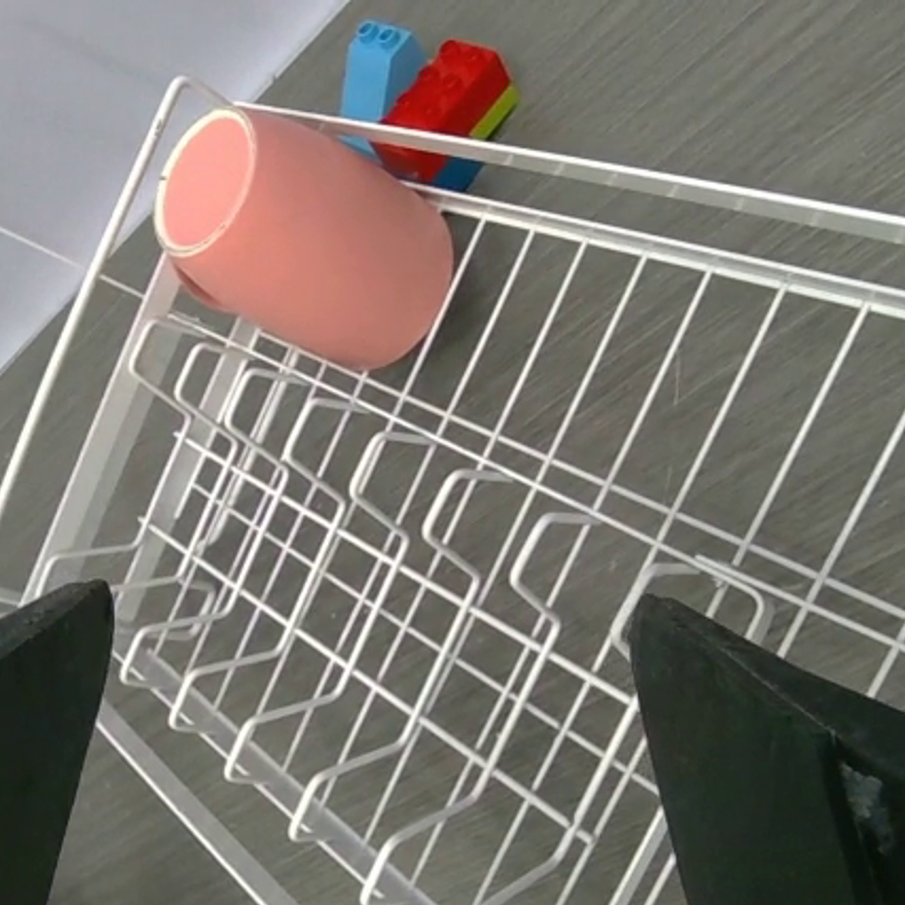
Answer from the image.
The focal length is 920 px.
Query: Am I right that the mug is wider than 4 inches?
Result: no
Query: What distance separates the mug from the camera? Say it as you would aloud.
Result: thirteen inches
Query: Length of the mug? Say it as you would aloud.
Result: five inches
